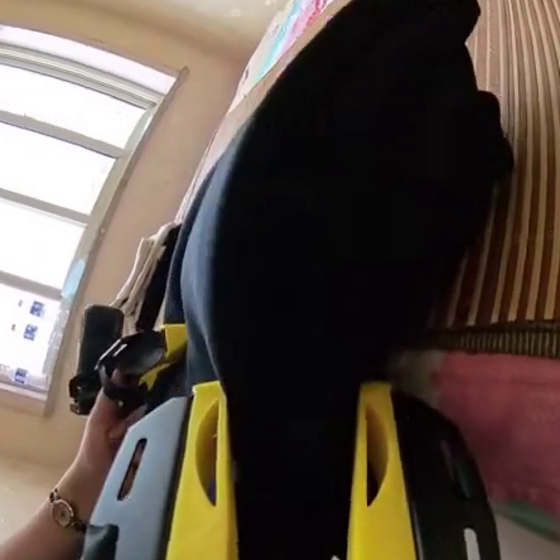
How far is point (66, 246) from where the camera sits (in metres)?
1.70

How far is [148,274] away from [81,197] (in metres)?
1.16

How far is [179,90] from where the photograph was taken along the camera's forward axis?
1.87 metres

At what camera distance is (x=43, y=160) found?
170.9 cm

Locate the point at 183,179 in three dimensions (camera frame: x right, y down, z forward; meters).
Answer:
(-0.496, -0.543, 1.844)

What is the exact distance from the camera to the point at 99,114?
1892 millimetres

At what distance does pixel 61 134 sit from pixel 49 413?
150.4 cm

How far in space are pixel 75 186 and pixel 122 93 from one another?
66.0cm

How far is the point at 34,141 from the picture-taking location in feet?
5.57

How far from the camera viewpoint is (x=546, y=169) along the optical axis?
147mm

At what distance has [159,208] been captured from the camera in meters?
1.78

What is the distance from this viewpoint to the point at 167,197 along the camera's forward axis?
1803mm

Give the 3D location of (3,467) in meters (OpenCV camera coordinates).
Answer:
(-1.324, 0.754, 1.185)

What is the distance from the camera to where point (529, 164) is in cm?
15.7

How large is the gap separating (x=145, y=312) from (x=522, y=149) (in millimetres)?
968

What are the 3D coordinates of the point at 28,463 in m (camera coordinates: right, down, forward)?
(-1.289, 0.809, 1.333)
